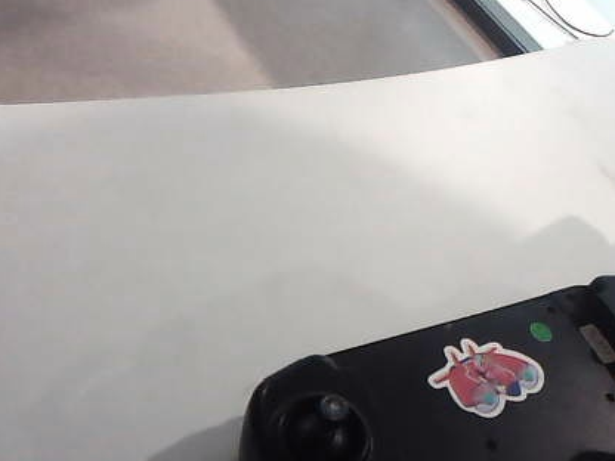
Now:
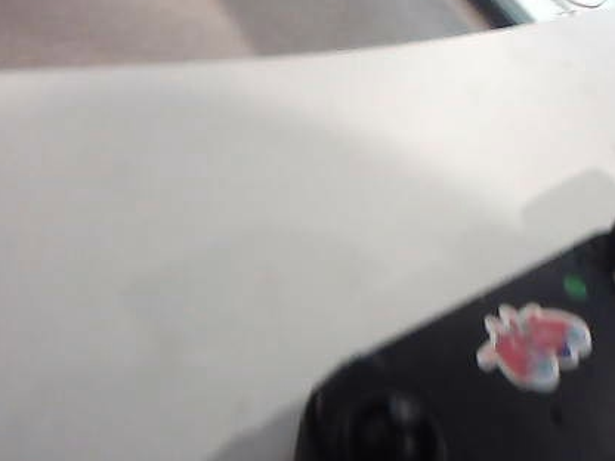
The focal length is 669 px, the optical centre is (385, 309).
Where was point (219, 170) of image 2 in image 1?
[234, 186]
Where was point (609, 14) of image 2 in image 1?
[598, 44]
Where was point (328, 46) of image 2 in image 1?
[344, 78]
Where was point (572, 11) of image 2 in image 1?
[579, 40]
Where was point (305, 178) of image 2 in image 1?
[310, 193]
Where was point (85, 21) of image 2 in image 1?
[112, 57]
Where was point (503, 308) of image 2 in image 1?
moved
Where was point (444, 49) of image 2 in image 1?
[440, 78]
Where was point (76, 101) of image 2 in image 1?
[109, 127]
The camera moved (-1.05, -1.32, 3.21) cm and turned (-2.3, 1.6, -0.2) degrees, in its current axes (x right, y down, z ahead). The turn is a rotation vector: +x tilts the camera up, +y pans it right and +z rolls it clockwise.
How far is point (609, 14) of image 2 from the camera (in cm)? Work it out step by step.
Match in image 1: (598, 44)
Lens distortion: small
With the camera's turn undone = (598, 44) rotated by (2.3, -1.6, 0.2) degrees = (582, 16)
Disparity in x = 582 - 609 = -27 px
Pixels from centre = 582 - 385 = 197 px
Depth = (focal length * move right - pixels from centre * move ahead) / disparity = (669 * (-1.05) - 197 * 3.21) / (-27) = (-702.45 - 632.37) / (-27) = -1334.82 / (-27) = 49.4 cm
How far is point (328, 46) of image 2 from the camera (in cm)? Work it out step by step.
Match in image 1: (344, 78)
Lens distortion: small
With the camera's turn undone = (344, 78) rotated by (2.3, -1.6, 0.2) degrees = (325, 47)
Disparity in x = 325 - 328 = -3 px, too small to triangulate
Depth by eye: about 151.1 cm
